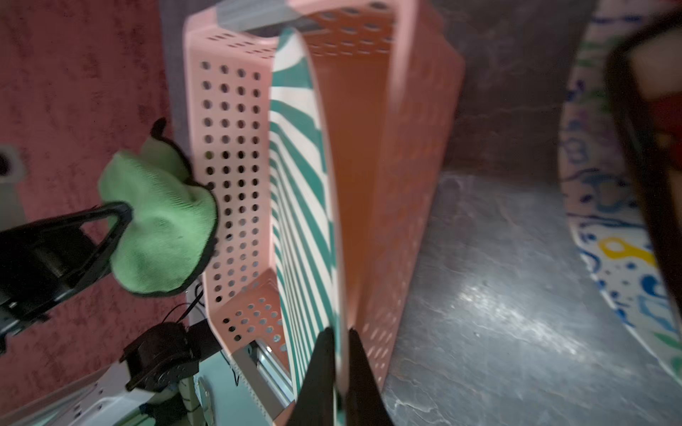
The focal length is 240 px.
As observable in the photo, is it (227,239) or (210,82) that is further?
(227,239)

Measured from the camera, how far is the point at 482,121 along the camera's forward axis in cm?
13.6

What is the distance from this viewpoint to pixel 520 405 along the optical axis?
148 mm

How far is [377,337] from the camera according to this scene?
154mm

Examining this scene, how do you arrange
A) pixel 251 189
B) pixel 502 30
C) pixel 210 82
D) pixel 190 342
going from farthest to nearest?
1. pixel 190 342
2. pixel 251 189
3. pixel 210 82
4. pixel 502 30

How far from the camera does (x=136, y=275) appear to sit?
22.4 cm

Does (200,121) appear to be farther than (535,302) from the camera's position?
Yes

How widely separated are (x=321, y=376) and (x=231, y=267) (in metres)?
0.242

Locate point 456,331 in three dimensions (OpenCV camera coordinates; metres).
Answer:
(0.084, 0.080, 0.167)

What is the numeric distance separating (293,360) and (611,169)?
0.211m

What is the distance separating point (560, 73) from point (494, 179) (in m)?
0.053

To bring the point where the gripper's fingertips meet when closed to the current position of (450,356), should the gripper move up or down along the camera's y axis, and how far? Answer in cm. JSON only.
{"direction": "down", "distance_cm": 5.0}

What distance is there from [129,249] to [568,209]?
0.322m

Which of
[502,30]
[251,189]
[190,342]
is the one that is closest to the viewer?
[502,30]

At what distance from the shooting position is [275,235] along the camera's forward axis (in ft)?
0.907

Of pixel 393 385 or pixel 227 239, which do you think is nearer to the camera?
pixel 393 385

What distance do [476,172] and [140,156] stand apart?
0.290 m

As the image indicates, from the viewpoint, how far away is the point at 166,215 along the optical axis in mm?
211

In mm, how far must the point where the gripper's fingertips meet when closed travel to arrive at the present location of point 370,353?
67

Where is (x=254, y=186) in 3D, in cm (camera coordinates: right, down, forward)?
(-9.1, -2.3, 26.2)

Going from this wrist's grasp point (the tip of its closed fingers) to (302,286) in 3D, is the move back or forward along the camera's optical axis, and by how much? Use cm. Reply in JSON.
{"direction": "forward", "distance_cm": 3.4}

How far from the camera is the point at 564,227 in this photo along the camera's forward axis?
12.1cm

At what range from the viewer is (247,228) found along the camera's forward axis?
27.6 centimetres

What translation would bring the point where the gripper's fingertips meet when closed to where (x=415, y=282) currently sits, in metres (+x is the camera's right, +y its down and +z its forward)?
(0.060, 0.002, 0.088)

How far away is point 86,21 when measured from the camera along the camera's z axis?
0.444 m

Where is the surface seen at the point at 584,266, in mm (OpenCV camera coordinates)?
(123, 27, 118)

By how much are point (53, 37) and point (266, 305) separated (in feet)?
1.925
